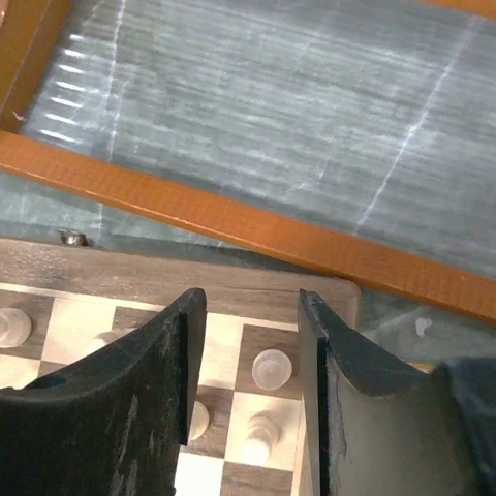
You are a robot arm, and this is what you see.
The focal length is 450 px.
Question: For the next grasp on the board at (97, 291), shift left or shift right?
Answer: Left.

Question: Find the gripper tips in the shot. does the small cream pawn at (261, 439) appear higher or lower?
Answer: Lower.

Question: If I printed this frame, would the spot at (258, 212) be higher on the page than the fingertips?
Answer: Yes.

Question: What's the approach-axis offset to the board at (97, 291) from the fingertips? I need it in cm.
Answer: 3.9 cm.

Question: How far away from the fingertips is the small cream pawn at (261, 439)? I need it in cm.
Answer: 7.8 cm.

